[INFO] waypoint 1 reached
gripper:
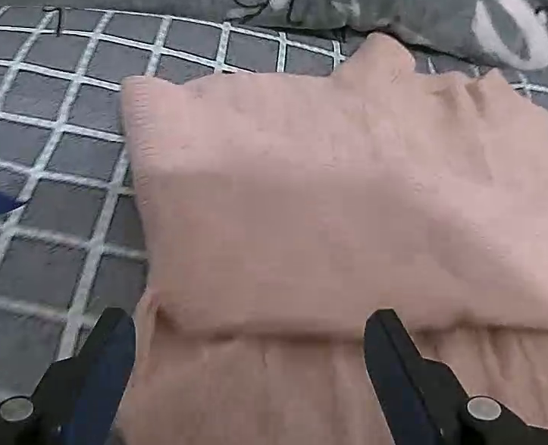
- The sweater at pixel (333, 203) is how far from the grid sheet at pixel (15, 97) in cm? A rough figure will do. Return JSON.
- {"value_cm": 19}
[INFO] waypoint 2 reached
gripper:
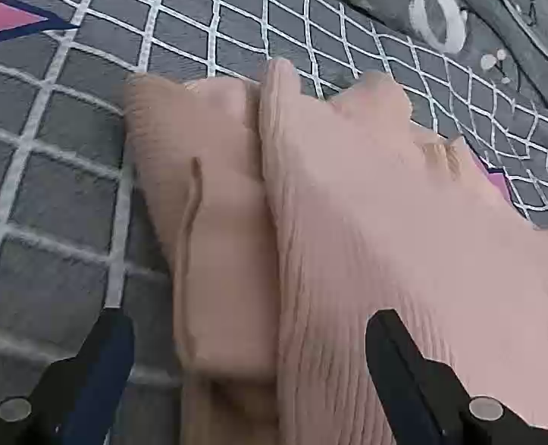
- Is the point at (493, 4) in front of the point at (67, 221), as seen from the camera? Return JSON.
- {"value": false}
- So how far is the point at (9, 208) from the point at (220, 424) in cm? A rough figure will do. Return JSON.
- {"value_cm": 10}
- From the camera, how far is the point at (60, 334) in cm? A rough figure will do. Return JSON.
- {"value_cm": 12}
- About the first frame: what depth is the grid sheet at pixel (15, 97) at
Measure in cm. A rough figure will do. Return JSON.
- {"value_cm": 23}
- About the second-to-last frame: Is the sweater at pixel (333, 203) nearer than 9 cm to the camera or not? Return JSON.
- {"value": false}
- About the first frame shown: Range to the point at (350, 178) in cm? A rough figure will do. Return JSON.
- {"value_cm": 23}
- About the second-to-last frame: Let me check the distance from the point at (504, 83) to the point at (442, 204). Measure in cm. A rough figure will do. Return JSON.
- {"value_cm": 17}
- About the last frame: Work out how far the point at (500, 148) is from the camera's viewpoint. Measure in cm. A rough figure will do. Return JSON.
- {"value_cm": 48}
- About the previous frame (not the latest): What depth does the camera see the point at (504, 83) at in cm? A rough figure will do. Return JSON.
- {"value_cm": 33}
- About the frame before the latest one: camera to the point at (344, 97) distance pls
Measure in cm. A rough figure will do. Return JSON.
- {"value_cm": 29}
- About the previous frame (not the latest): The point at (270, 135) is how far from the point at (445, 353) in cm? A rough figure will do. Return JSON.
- {"value_cm": 14}
